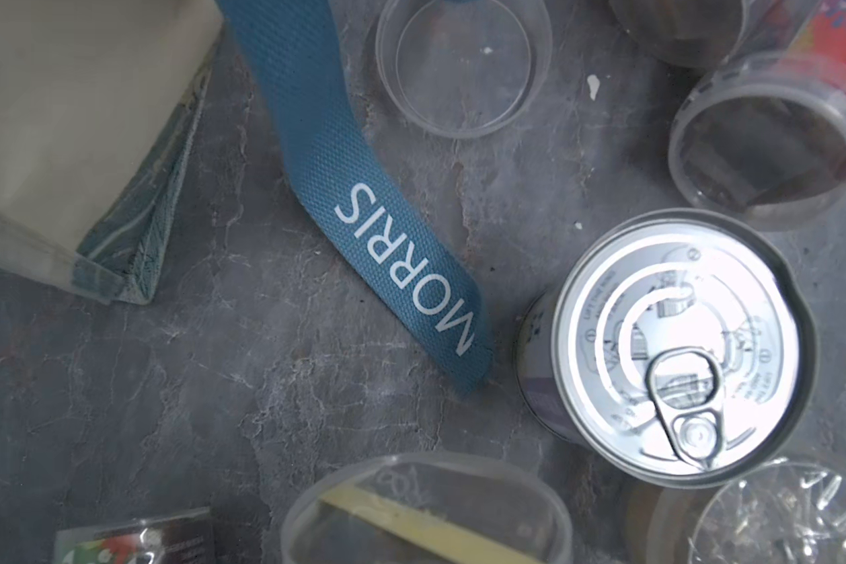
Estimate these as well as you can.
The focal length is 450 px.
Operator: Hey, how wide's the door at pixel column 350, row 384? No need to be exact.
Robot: no door visible
Operator: What's the actual width across the pull-tab metal can at pixel column 674, row 349? No need to be exact.
Robot: 8 cm
